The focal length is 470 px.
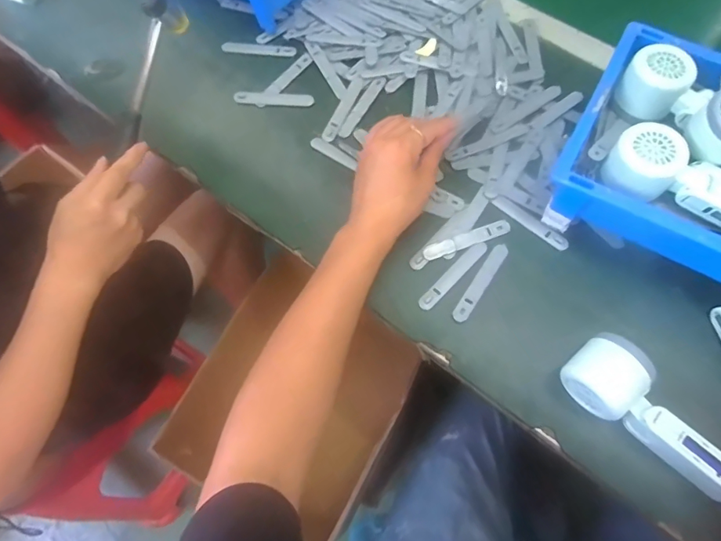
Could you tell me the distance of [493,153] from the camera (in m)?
0.51

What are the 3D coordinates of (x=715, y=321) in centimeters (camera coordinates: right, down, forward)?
(33.3, 4.7, 42.5)

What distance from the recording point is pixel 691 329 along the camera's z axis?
43.4cm

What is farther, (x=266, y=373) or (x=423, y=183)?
(x=423, y=183)

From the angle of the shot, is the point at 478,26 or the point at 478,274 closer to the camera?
the point at 478,274

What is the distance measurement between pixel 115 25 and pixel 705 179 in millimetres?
717

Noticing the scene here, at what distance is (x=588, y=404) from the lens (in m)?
0.40

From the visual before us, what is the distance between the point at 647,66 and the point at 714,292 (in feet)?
0.73

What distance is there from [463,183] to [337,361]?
0.768ft

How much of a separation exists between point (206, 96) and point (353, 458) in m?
0.66

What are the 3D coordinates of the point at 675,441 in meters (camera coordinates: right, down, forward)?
(0.249, 0.134, 0.359)

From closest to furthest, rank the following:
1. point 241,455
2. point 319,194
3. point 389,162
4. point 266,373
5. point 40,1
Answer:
point 241,455, point 266,373, point 389,162, point 319,194, point 40,1

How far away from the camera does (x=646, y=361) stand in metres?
0.37

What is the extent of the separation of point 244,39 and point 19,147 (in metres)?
0.91

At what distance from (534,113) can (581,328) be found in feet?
0.80

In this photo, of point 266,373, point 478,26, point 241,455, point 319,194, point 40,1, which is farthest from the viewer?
point 40,1

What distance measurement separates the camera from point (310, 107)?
54.4cm

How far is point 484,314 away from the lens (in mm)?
446

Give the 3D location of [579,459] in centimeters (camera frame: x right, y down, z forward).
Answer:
(19.2, 16.6, 40.2)

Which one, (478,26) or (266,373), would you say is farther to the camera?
(478,26)

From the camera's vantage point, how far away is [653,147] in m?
0.39

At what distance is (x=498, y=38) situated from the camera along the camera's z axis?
560mm

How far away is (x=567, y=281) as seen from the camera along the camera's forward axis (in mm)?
455
